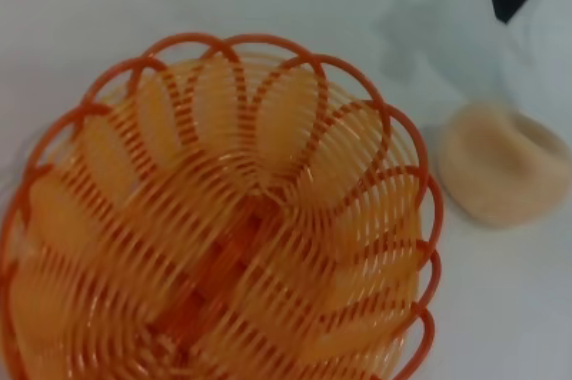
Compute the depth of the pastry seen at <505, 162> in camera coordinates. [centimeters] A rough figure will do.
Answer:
37 cm.
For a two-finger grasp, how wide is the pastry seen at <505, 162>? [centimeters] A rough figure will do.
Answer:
6 cm wide.
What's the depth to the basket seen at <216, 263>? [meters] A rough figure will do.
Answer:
Approximately 0.30 m.
